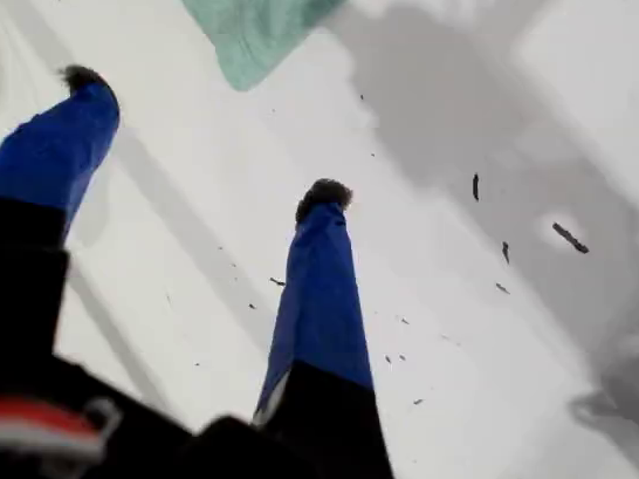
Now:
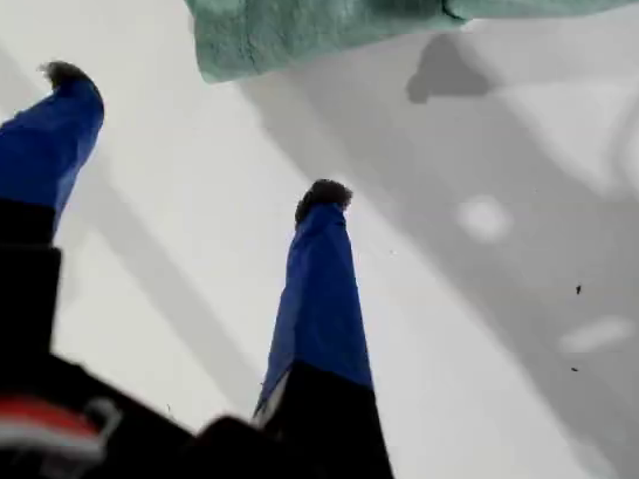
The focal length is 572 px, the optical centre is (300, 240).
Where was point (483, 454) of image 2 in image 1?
[377, 249]
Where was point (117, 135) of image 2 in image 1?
[129, 47]
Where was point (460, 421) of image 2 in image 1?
[357, 220]
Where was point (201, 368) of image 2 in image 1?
[188, 245]
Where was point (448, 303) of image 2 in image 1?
[332, 110]
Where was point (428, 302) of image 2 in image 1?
[321, 114]
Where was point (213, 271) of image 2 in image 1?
[190, 142]
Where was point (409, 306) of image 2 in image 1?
[310, 122]
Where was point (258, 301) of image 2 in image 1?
[219, 159]
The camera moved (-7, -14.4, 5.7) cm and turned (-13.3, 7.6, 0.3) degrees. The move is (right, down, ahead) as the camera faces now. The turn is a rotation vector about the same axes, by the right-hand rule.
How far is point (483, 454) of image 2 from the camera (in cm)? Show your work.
In image 1: (377, 249)
Lens distortion: small
With the camera's turn undone = (377, 249) rotated by (13.3, -7.6, -0.3) degrees = (301, 114)
Shift in y = 114 − 454 = -340 px
Pixels from centre = 114 − 240 = -126 px
Depth = (focal length × move down − pixels from centre × move ahead) ÷ shift = (572 × (-14.4) − (-126) × 5.7) ÷ (-340) = (-8236.8 − (-718.2)) ÷ (-340) = -7518.6 ÷ (-340) = 22.1 cm
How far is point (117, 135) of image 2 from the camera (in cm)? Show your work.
In image 1: (129, 47)
Lens distortion: small
With the camera's turn undone = (129, 47) rotated by (13.3, -7.6, -0.3) degrees = (14, -132)
Shift in y = -132 − 135 = -267 px
Pixels from centre = -132 − 240 = -372 px
Depth = (focal length × move down − pixels from centre × move ahead) ÷ shift = (572 × (-14.4) − (-372) × 5.7) ÷ (-267) = (-8236.8 − (-2120.4)) ÷ (-267) = -6116.4 ÷ (-267) = 22.9 cm
